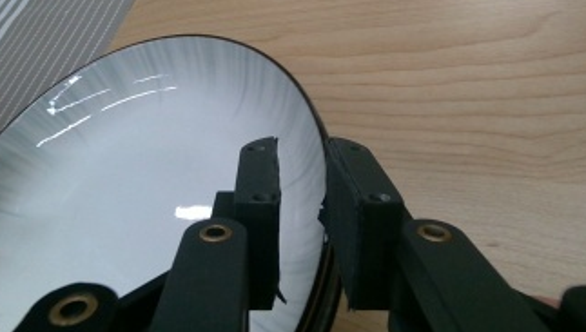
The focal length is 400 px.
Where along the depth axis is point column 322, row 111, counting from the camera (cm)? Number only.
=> 19.4
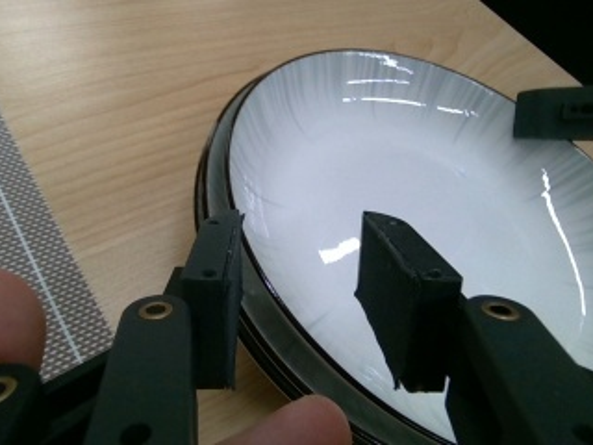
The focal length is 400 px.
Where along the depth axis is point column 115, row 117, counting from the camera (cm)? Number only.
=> 18.3
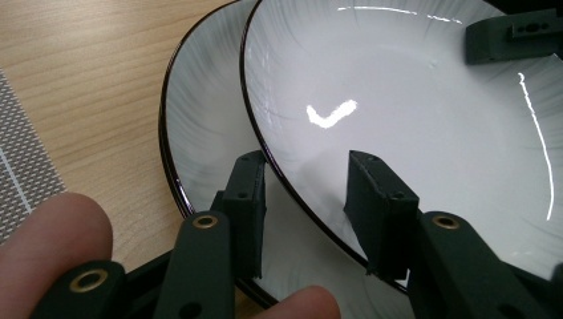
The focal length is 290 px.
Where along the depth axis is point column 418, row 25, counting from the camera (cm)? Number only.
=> 18.4
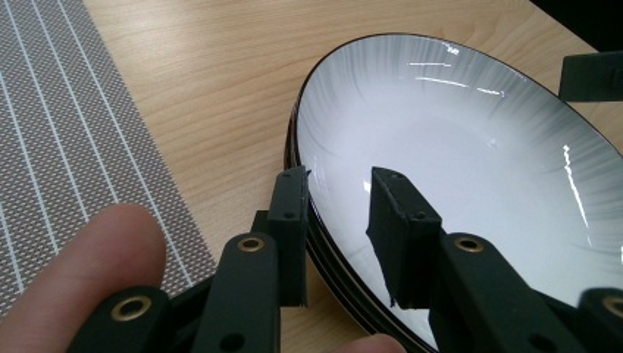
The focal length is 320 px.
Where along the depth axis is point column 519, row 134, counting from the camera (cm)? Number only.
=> 19.4
